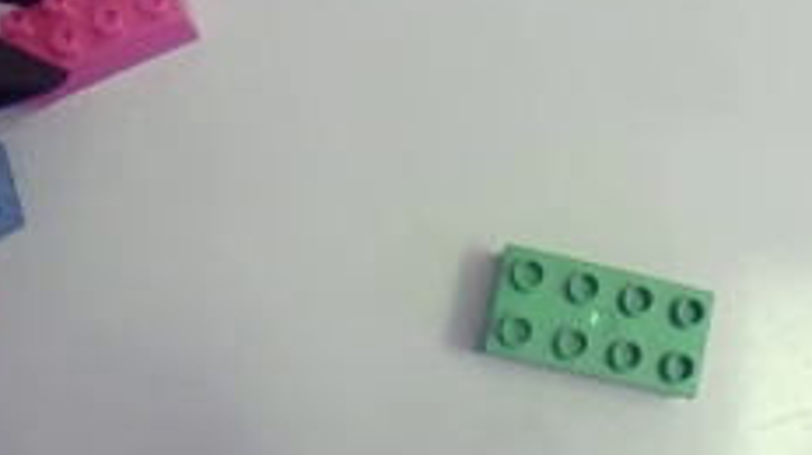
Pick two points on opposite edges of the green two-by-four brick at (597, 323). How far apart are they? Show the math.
True size ≈ 3.1 cm
Endpoints: (586, 375), (611, 266)
Size in the image = √((611 − 586)² + (375 − 266)²) = 112 px
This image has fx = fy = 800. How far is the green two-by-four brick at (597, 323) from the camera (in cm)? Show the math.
Distance from the camera = focal length × true size ÷ size in the image = 800 × 3.1 ÷ 112 = 22.1 cm
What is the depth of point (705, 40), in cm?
24.1
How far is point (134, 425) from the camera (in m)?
0.240
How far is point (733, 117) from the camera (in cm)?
23.8
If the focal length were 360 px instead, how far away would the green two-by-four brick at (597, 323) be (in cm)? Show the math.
Distance from the camera = focal length × true size ÷ size in the image = 360 × 3.1 ÷ 112 = 10.0 cm
